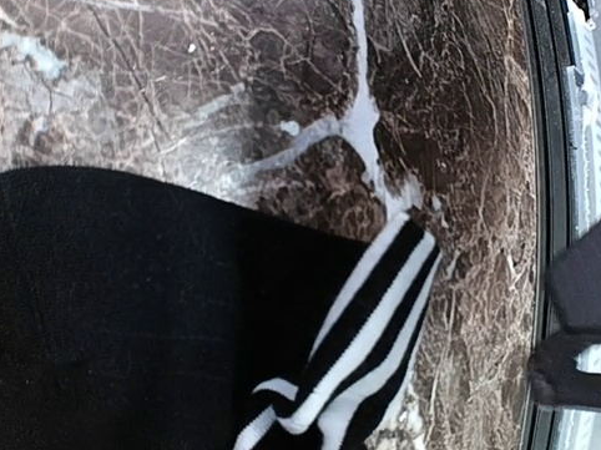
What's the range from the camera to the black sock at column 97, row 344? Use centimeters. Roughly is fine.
7cm.

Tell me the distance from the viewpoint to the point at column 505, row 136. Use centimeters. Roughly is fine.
16cm.

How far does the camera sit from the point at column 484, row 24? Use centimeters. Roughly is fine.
16cm.

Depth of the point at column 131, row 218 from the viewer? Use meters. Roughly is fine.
0.08m.

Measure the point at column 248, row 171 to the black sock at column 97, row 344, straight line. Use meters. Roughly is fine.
0.05m.

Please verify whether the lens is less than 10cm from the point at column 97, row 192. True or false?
True.

